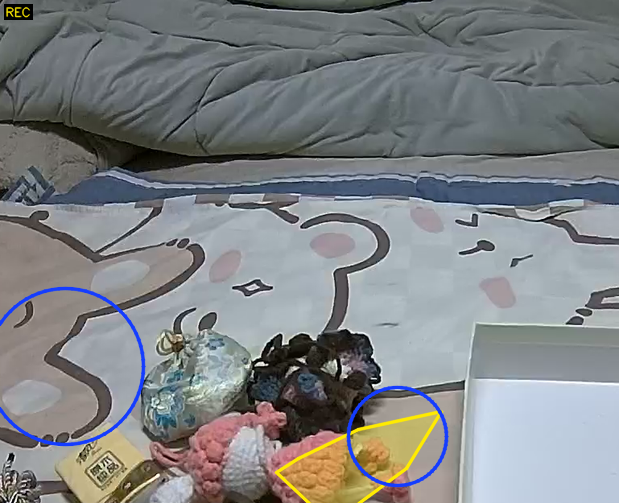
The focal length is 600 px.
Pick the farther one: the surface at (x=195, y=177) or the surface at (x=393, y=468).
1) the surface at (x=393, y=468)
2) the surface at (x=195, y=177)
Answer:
2
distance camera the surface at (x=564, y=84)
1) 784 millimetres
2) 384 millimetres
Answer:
1
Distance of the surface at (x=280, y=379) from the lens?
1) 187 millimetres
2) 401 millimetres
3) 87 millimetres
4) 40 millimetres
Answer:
2
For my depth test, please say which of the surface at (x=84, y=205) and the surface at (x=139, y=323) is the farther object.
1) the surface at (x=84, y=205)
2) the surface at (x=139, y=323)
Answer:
1
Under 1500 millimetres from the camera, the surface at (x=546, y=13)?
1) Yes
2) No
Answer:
1
